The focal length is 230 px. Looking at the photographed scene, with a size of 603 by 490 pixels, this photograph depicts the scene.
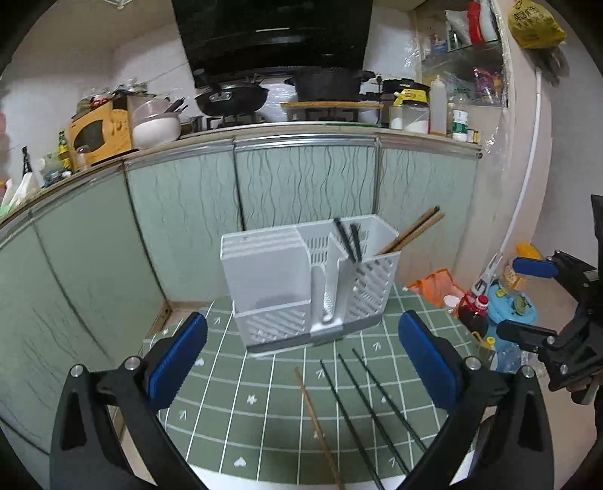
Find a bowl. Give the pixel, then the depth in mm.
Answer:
[156, 126], 589 mm

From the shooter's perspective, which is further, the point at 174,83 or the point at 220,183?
the point at 174,83

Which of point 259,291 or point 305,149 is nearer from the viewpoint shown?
point 259,291

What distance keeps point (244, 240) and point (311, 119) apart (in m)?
0.828

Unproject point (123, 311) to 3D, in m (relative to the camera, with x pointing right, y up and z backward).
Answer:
(-0.659, -0.226, -0.650)

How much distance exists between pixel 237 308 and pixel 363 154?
601 millimetres

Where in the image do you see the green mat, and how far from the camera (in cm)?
[264, 415], 25.8 cm

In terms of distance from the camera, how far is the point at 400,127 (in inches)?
28.26

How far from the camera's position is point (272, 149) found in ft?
2.170

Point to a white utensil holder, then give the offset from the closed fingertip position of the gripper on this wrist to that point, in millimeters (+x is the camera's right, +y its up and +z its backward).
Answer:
(309,279), offset (10, -1, -160)

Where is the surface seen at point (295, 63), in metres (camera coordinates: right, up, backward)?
(-0.031, 0.967, -0.910)

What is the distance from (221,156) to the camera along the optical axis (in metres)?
0.663

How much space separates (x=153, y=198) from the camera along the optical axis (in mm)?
715

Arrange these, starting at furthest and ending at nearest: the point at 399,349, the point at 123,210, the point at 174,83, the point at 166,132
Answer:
the point at 174,83
the point at 123,210
the point at 166,132
the point at 399,349

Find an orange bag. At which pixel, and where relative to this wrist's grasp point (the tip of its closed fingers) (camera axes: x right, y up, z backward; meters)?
(437, 287), offset (0.524, -0.104, -0.644)

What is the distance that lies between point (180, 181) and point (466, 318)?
1074 millimetres

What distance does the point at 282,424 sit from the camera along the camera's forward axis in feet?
0.811

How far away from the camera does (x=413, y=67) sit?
90.9 centimetres

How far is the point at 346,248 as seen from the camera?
0.839 ft

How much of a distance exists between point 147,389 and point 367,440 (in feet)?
0.965

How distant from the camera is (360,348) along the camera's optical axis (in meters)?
0.357
